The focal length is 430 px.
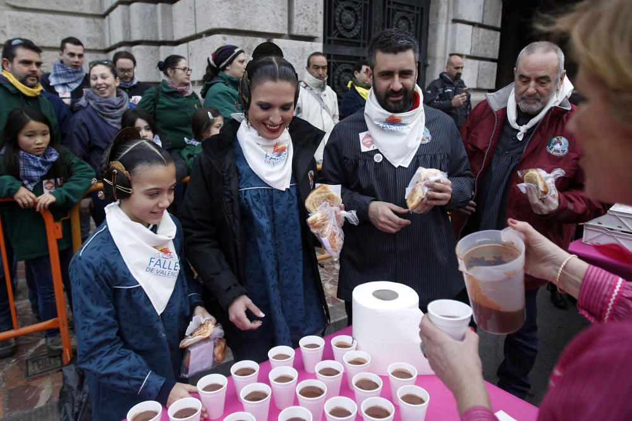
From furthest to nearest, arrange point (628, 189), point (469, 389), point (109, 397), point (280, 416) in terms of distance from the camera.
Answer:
1. point (109, 397)
2. point (280, 416)
3. point (469, 389)
4. point (628, 189)

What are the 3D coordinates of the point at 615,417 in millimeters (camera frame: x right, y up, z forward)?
(486, -336, 694)

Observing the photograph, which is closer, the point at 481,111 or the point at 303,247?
the point at 303,247

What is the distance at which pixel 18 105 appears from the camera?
4078mm

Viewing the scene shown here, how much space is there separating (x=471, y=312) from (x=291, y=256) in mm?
1072

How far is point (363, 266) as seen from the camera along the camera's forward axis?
2.60 metres

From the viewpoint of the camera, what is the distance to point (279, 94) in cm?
208

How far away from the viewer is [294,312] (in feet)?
7.48

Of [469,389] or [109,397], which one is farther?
[109,397]

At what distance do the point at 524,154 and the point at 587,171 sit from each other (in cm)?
205

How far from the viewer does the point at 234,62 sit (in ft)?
16.0

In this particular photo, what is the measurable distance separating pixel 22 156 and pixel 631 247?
15.2 feet

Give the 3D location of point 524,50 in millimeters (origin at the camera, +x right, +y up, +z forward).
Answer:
(1423, 1089, 2916)

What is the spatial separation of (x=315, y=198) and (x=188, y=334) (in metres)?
0.85

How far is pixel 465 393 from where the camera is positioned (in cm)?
110

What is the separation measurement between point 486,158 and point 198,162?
2041mm

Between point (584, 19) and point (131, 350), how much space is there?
6.14ft

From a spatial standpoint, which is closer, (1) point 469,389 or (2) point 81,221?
(1) point 469,389

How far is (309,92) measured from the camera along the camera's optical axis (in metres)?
5.79

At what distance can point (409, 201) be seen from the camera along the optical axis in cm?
229

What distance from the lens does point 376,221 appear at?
92.7 inches

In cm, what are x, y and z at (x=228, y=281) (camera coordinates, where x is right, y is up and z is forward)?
(-42, -34, 204)

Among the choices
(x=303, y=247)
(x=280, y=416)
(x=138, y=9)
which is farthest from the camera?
(x=138, y=9)
